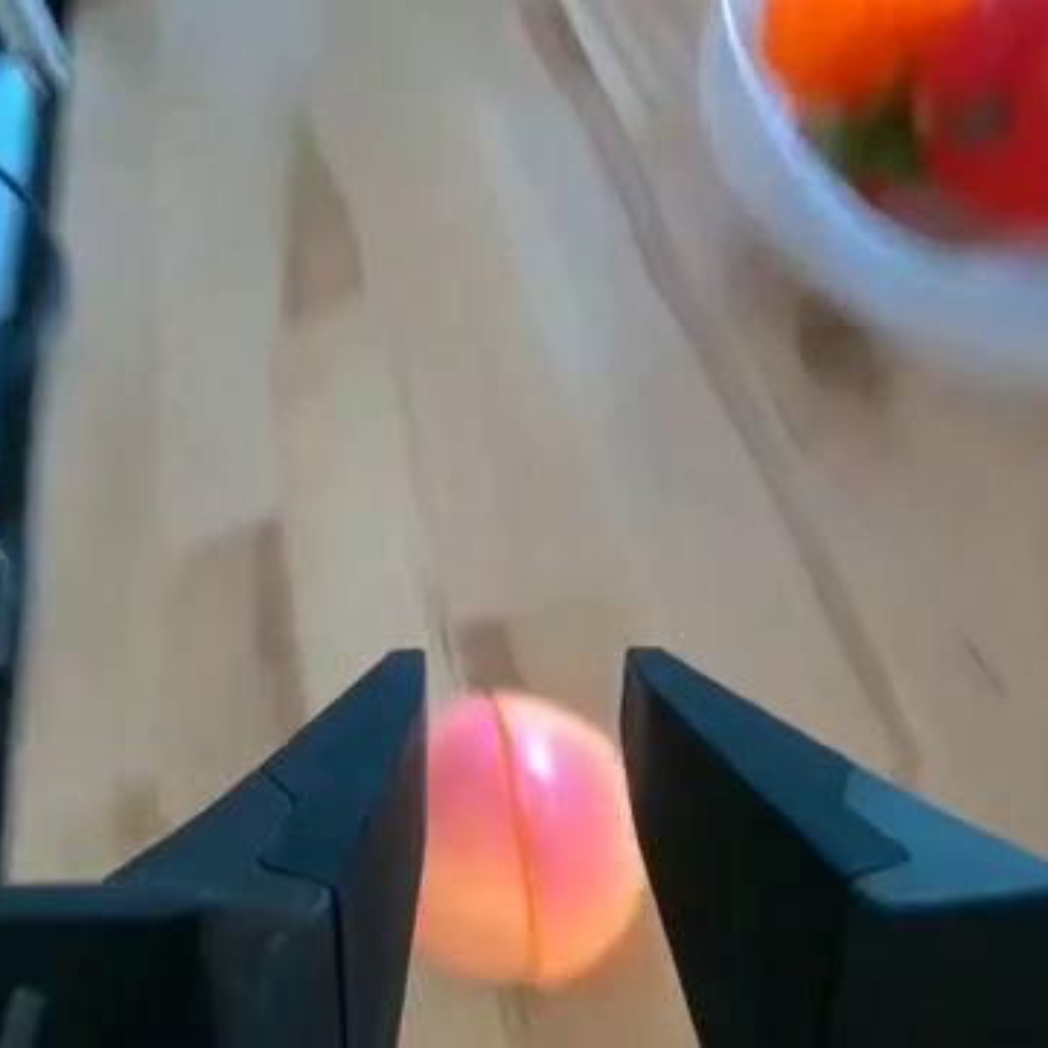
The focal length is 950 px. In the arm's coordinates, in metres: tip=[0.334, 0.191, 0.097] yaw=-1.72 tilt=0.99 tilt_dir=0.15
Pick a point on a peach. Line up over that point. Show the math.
Peach: pixel (522, 845)
Going straight down, the gripper lands at: (704, 877)
Error right in the picture ≈ -0.022 m
Error up in the picture ≈ -0.002 m
Picture right, in the arm's axes = (cos(yaw), sin(yaw)) = (cos(-1.72), sin(-1.72)) = (-0.149, -0.989)
Picture up, in the arm's axes = (-sin(yaw), cos(yaw)) = (0.989, -0.149)
Move = error right * picture right + error up * picture up = -0.022 * (-0.149, -0.989) + (-0.002) * (0.989, -0.149) = (0.001, 0.022) m
Goal = tip + move = (0.334, 0.191) + (0.001, 0.022) = (0.335, 0.213) m
Length of the move = sqrt(0.001^2 + 0.022^2) = 0.022 m
Already lined up (within 0.02 m)? 0.022 >= 0.02, so no
